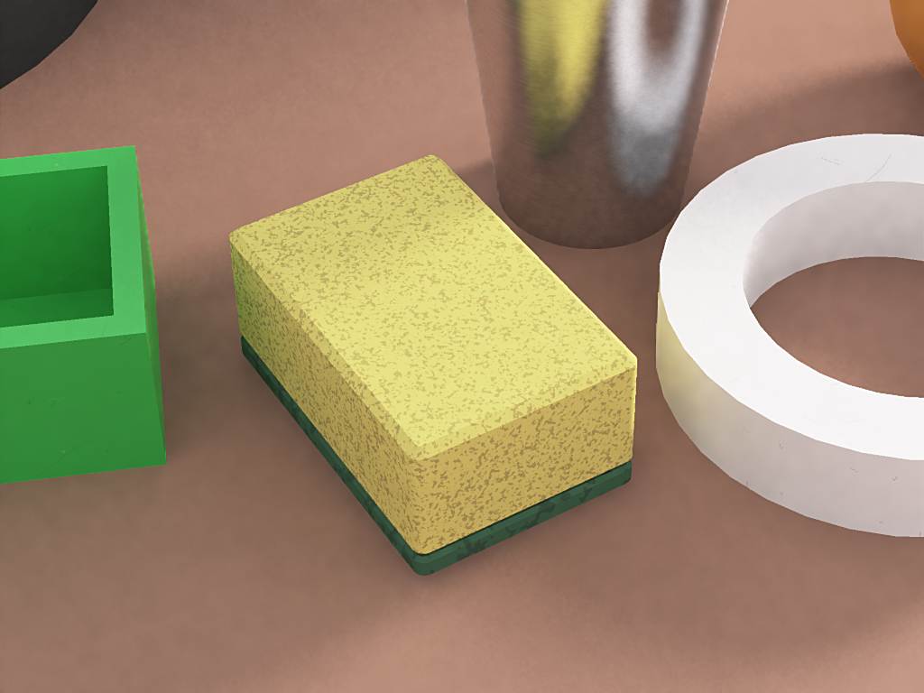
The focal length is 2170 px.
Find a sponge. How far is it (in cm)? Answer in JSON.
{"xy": [434, 361], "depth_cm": 46.2}
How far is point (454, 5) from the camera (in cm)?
63.0
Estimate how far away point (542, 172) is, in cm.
53.2
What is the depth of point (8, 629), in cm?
46.0
